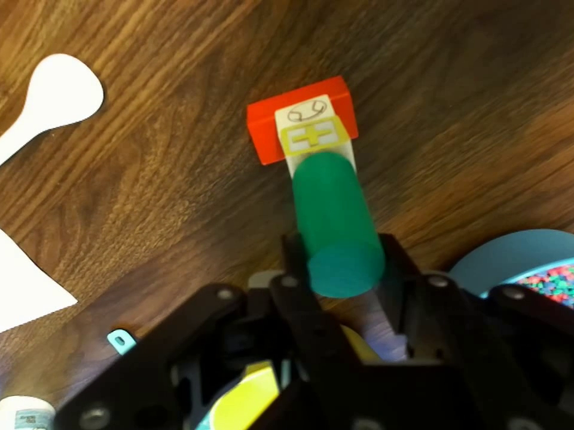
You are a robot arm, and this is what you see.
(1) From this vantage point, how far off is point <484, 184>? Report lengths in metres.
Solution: Roughly 0.325 m.
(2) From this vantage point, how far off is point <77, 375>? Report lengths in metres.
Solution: Roughly 0.428 m.
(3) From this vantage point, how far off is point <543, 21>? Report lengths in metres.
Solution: Roughly 0.259 m.
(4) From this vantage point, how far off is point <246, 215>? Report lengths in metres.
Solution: Roughly 0.324 m.
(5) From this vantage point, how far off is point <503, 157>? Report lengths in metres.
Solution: Roughly 0.312 m.
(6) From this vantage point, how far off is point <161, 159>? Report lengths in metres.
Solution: Roughly 0.289 m.
